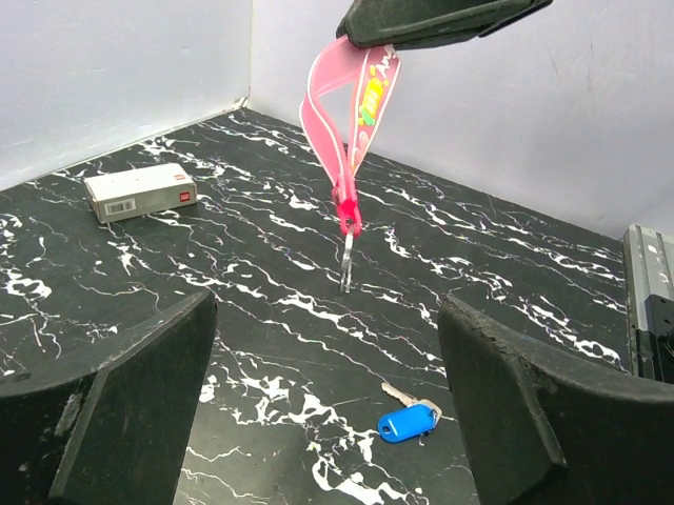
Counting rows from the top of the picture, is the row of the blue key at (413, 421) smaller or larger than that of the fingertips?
The row number is larger for the blue key at (413, 421).
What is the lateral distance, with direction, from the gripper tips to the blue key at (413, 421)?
0.067 meters right, more or less.
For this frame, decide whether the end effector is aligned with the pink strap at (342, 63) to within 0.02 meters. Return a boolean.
False
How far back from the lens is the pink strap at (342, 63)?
It's roughly 0.180 meters from the lens.
